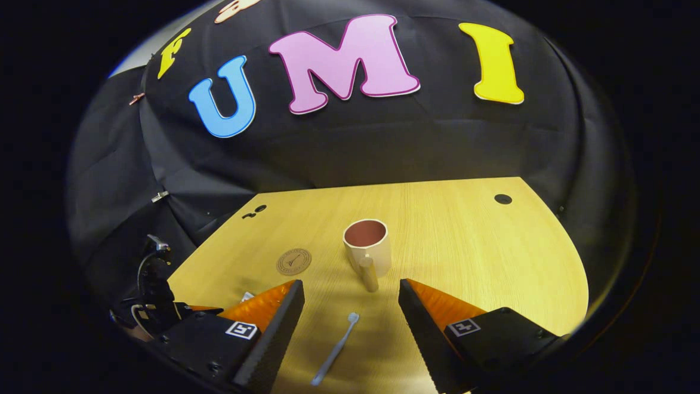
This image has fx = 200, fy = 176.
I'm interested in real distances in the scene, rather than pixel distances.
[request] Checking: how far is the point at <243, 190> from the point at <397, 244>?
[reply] approximately 0.756 m
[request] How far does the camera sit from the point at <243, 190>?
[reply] approximately 0.818 m
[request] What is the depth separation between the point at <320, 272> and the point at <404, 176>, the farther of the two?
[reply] approximately 0.240 m
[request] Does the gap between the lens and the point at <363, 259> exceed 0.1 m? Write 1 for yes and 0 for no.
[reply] 1
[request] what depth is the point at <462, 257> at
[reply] approximately 0.303 m
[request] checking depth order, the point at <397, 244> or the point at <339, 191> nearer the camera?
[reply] the point at <397, 244>
